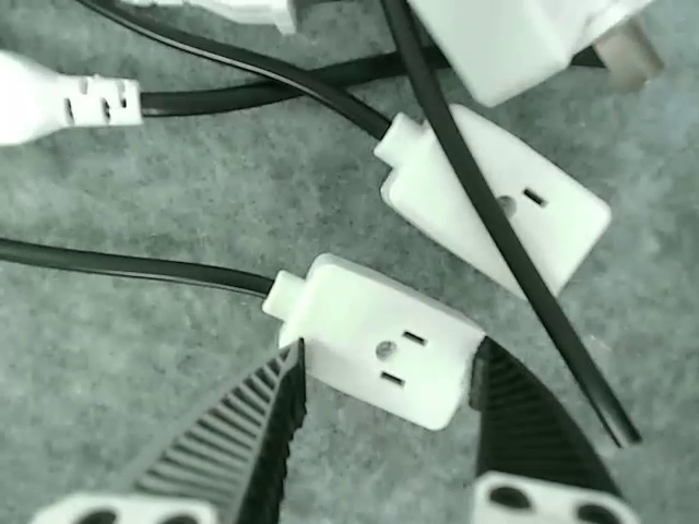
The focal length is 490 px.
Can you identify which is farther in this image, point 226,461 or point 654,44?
point 654,44

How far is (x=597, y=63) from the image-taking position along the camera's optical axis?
0.419ft

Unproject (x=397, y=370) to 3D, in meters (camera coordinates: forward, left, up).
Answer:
(0.117, -0.012, -0.026)

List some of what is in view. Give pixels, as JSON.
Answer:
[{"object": "thin black cord", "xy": [481, 209]}]

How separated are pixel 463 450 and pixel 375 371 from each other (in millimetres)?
61

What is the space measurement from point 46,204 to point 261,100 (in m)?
0.06

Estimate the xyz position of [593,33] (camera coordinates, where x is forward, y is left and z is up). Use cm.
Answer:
(10.7, -5.3, 4.9)

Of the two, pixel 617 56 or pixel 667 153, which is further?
pixel 667 153

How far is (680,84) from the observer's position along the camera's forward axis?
0.14 m

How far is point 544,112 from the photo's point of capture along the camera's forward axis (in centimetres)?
13.1

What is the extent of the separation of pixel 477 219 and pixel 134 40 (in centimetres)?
8.8

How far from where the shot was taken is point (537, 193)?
115mm

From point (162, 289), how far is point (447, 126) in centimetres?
8.1

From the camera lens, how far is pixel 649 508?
0.18 meters

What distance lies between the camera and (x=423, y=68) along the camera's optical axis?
0.10 m

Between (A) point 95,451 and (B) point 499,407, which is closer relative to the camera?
(B) point 499,407

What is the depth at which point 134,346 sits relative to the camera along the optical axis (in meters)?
0.13

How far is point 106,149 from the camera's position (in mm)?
116
